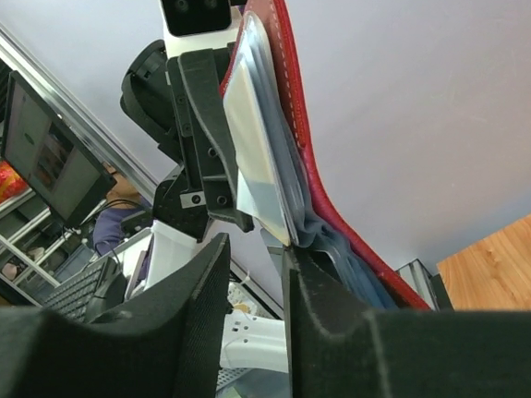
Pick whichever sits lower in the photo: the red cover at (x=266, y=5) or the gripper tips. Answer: The gripper tips
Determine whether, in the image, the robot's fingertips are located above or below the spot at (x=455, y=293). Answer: Above
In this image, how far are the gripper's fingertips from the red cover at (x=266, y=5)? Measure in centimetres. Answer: Around 8 centimetres
